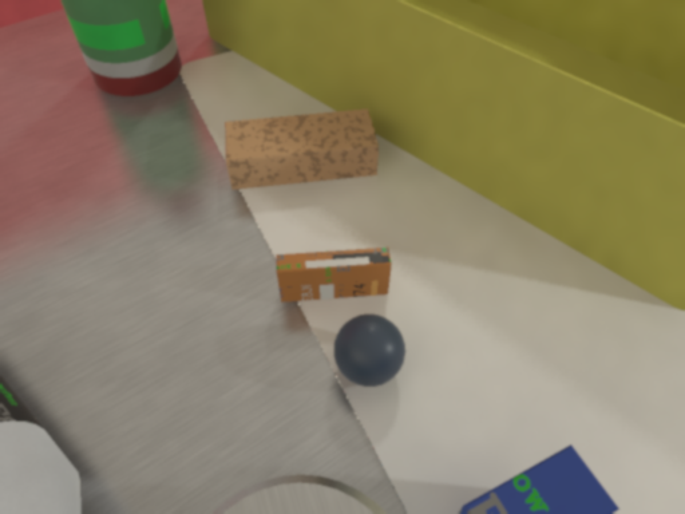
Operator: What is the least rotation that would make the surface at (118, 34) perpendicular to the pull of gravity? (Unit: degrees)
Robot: 90 degrees
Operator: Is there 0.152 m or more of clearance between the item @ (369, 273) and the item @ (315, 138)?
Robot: no
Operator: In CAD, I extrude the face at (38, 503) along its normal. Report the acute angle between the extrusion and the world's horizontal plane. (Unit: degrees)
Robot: 32 degrees
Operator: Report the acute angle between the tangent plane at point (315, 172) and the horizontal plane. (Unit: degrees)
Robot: 90 degrees
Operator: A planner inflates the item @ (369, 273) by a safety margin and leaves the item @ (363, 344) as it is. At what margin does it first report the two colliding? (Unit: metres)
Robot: 0.023 m
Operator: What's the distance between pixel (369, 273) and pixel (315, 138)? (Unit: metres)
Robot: 0.100 m
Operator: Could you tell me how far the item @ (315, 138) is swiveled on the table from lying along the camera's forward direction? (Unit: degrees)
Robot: 82 degrees
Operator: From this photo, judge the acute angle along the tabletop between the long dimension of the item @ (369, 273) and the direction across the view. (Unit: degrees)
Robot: 5 degrees
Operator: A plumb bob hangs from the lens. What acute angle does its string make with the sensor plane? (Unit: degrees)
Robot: 52 degrees
